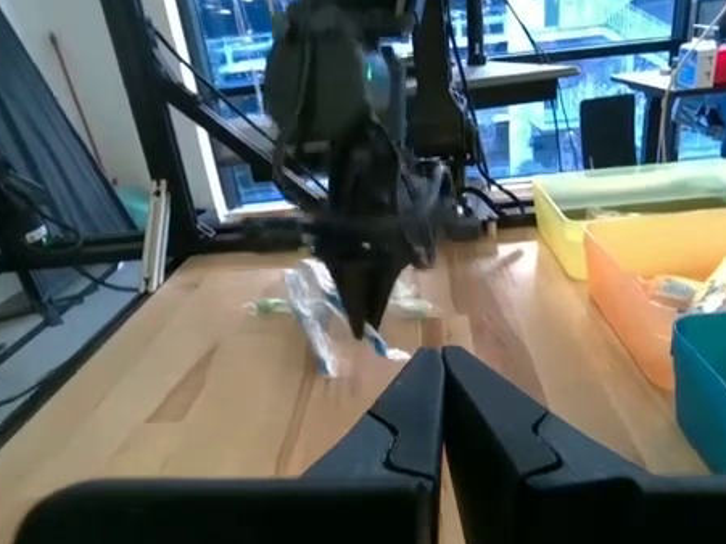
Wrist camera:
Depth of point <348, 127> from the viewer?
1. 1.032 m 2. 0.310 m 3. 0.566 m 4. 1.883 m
2
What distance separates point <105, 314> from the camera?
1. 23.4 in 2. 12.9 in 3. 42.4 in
1
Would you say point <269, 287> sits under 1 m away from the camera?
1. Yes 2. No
1
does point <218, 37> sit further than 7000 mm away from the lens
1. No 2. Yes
1
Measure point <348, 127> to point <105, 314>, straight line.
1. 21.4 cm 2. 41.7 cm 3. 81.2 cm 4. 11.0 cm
2
